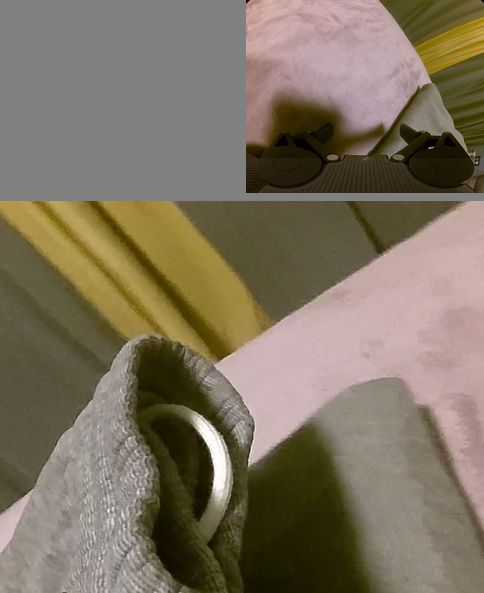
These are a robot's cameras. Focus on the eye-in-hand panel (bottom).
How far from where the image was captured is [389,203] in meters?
1.055

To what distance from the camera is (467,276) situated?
1.163 feet

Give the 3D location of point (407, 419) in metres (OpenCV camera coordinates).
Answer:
(0.085, 0.008, 0.240)

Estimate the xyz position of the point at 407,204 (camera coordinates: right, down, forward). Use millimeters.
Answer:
(404, -471, 1057)

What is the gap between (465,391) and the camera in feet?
0.931

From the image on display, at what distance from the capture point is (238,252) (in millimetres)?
1093

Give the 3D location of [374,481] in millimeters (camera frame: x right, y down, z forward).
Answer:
(64, 37, 223)

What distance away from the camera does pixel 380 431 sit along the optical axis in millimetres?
239

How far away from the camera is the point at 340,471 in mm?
238

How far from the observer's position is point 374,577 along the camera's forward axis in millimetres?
196

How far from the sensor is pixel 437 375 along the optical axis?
1.005 feet

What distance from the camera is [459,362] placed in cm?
30.2
